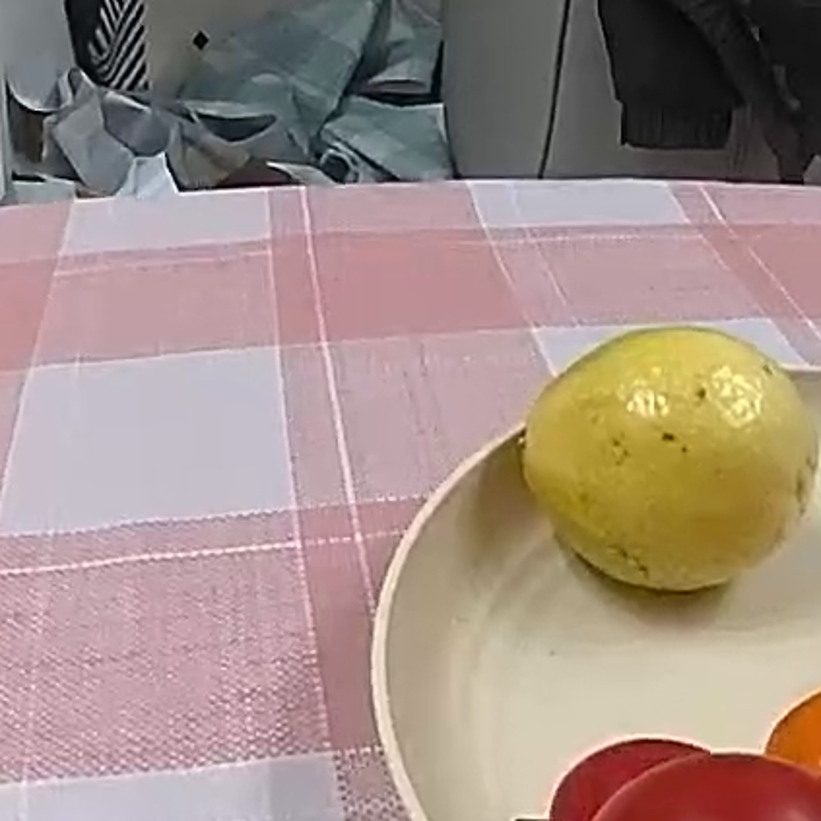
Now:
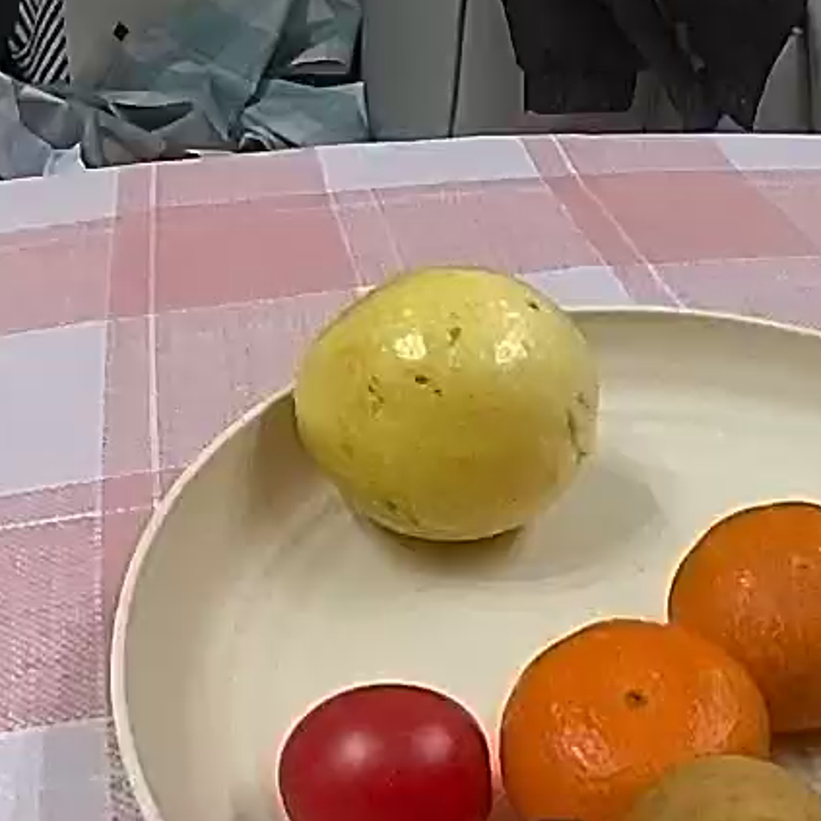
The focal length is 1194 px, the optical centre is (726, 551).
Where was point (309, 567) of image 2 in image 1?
[530, 609]
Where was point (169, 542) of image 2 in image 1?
[410, 582]
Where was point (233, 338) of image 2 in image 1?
[410, 371]
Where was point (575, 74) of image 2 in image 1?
[669, 109]
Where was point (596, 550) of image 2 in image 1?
[800, 603]
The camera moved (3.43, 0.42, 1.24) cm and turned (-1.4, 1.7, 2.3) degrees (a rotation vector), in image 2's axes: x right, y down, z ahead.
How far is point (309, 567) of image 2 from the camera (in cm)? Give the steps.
Match in image 1: (530, 609)
Lens distortion: too large to triangulate
Depth ~ 21.6 cm
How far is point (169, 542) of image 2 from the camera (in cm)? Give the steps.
Match in image 1: (410, 582)
Lens distortion: too large to triangulate
Depth ~ 18.9 cm
